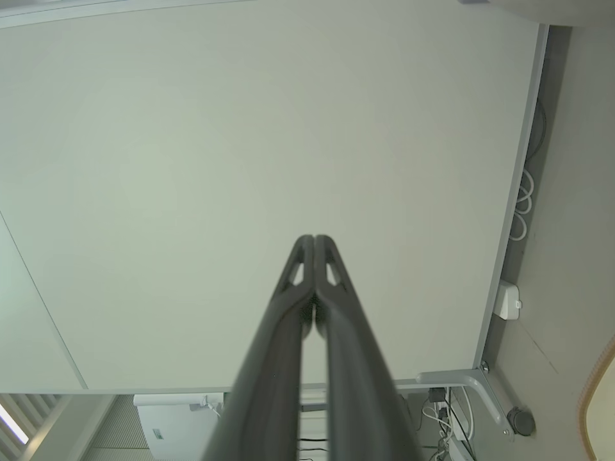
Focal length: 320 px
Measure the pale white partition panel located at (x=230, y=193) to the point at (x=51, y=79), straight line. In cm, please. about 38.6 centimeters
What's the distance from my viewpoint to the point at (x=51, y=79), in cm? about 57.9 centimeters
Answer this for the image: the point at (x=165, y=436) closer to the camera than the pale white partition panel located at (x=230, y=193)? no
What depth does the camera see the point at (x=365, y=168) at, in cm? about 64.7 centimeters
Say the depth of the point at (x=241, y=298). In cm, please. about 79.4 centimeters
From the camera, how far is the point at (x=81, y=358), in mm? about 888 millimeters
